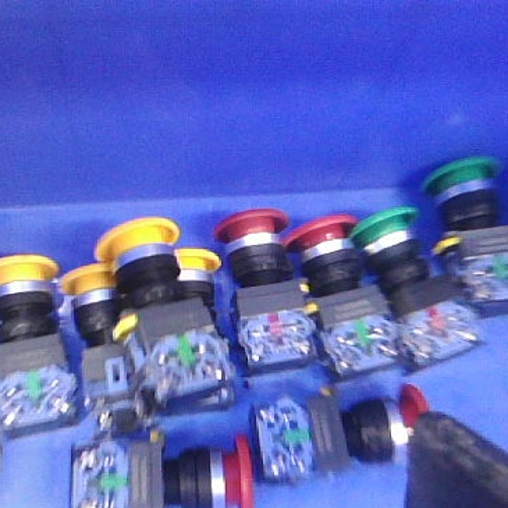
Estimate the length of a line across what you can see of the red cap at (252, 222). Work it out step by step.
Real size ≈ 3.5 cm
Opposite edges: (215, 230), (287, 216)
Apparent size = √((287 − 215)² + (230 − 216)²) = 73 px
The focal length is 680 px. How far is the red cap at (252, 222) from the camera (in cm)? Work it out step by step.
Distance = focal length × real size / apparent size = 680 × 3.5 / 73 = 32.6 cm
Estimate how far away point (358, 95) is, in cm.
30.0
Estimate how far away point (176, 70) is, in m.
0.274
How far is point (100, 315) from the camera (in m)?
0.306
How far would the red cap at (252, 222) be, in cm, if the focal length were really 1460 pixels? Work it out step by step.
Distance = focal length × real size / apparent size = 1460 × 3.5 / 73 = 70.0 cm
